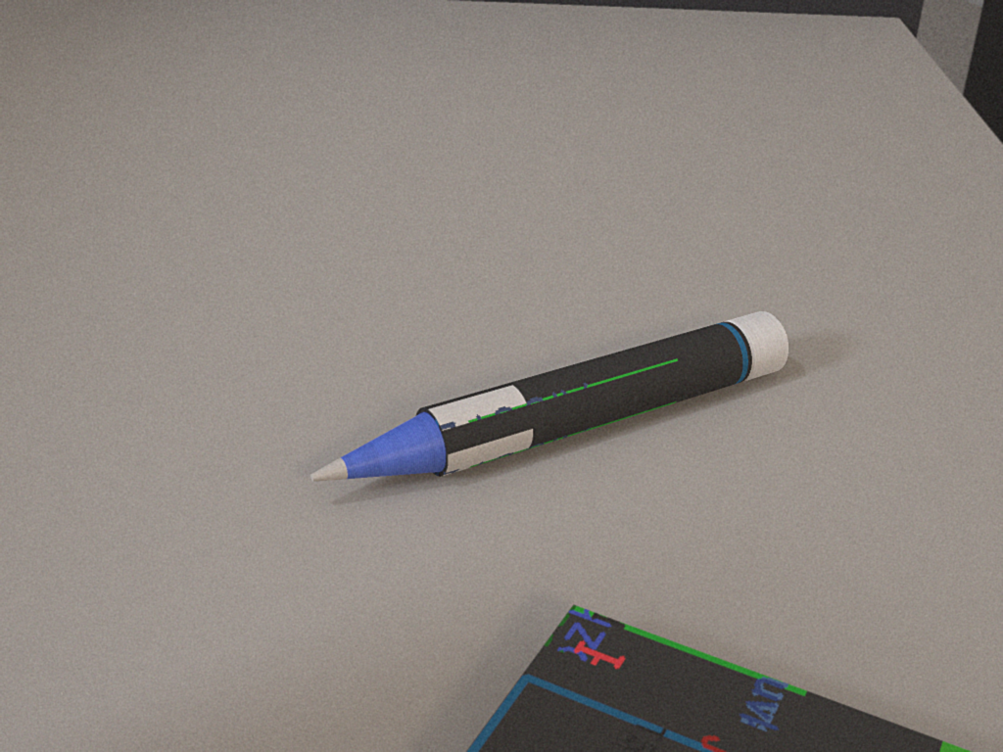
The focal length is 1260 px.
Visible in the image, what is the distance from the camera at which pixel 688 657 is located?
0.822 ft

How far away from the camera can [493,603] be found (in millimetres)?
281

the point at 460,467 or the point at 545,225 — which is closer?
the point at 460,467

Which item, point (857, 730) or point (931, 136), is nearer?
point (857, 730)

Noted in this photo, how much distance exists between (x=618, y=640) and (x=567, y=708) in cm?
2.2

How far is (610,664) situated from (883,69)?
0.463 m

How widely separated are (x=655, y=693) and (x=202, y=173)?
1.042ft

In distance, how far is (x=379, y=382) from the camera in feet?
1.182

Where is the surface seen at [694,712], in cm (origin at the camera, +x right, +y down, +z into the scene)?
(3.6, 6.3, 23.8)

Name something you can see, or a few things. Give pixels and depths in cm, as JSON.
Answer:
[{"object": "marker", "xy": [569, 400], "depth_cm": 32.7}]

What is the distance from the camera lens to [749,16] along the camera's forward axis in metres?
0.703

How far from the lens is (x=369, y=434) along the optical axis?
1.108 feet

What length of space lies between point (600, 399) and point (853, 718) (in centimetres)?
11.8

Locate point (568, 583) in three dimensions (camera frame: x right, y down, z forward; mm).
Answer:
(15, 47, 288)

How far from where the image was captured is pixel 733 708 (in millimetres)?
239

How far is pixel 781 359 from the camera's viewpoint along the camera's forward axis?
14.22 inches

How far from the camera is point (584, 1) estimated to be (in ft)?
2.333

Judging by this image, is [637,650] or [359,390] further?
[359,390]
